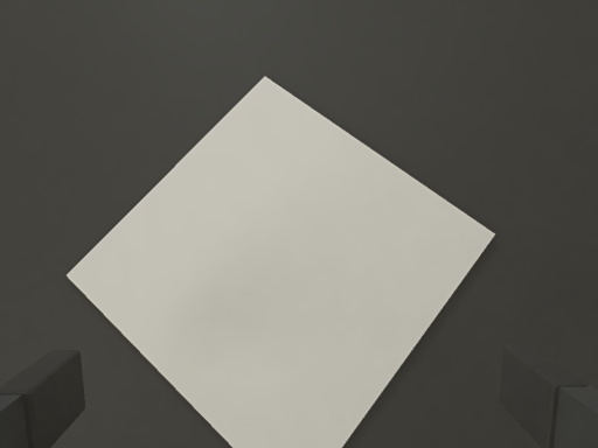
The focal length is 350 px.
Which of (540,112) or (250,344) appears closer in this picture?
(250,344)

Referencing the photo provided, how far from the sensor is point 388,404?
0.360 ft

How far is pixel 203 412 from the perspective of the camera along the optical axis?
0.110 meters

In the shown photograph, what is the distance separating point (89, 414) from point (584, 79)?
21.6 centimetres

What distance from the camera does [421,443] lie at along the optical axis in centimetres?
10.6

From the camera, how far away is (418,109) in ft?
0.457

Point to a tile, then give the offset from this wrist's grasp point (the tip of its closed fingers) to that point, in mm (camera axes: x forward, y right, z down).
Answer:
(280, 273), offset (30, -5, -22)

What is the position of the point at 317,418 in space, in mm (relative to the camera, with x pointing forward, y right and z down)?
(107, 5, 59)

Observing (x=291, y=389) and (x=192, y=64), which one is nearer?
(x=291, y=389)

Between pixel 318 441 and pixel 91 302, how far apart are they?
0.291 feet

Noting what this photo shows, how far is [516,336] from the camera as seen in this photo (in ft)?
0.372

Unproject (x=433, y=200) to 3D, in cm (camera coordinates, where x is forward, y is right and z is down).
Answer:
(12.6, 4.8, -0.9)

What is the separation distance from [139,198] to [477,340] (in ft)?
0.422

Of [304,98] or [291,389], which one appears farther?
[304,98]

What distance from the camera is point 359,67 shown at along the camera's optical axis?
146 mm

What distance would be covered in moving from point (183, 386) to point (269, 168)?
79 millimetres

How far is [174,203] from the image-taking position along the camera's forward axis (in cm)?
13.0

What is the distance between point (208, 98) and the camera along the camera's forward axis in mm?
146
